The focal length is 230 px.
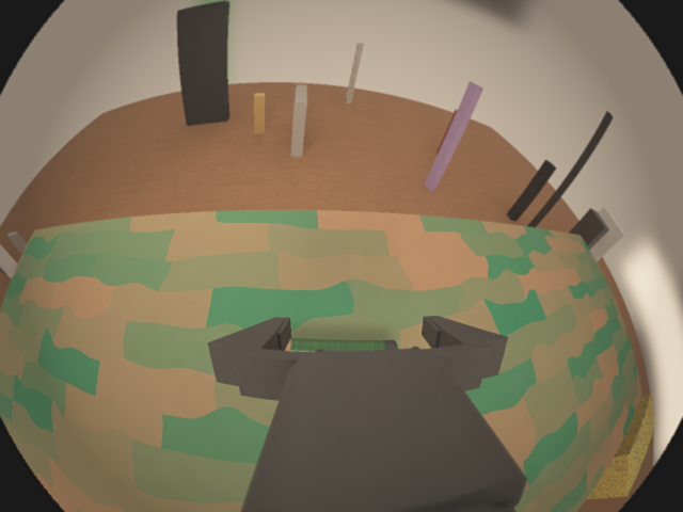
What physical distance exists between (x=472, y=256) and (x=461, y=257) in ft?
0.07

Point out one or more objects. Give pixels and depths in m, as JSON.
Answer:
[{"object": "marker", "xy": [338, 345], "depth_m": 0.177}]

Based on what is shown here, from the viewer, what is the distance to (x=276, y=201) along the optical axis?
1367 millimetres

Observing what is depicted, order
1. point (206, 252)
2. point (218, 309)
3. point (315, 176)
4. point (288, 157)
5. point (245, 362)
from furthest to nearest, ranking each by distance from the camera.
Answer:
point (288, 157)
point (315, 176)
point (206, 252)
point (218, 309)
point (245, 362)

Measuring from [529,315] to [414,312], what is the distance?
7.52 inches

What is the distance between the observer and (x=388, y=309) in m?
0.22

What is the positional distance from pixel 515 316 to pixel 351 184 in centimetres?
147.9

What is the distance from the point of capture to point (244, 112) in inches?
86.84

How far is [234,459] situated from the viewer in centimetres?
11.8

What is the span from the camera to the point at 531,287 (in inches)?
10.93

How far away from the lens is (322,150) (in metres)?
1.82

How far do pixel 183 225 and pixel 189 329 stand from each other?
0.441ft

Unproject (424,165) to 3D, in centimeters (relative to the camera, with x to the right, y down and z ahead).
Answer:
(77.3, -84.3, 198.9)

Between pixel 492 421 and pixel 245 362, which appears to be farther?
pixel 492 421

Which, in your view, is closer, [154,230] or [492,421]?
[492,421]

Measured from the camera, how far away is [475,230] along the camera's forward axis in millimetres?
325

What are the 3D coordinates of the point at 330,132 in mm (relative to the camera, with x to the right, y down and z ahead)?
(-109, -1204, 2074)

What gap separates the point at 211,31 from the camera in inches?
46.32
